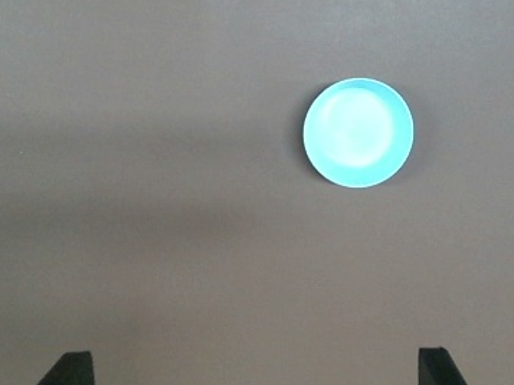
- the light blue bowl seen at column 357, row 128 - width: 0.121 meters
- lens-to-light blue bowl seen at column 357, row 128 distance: 0.640 meters
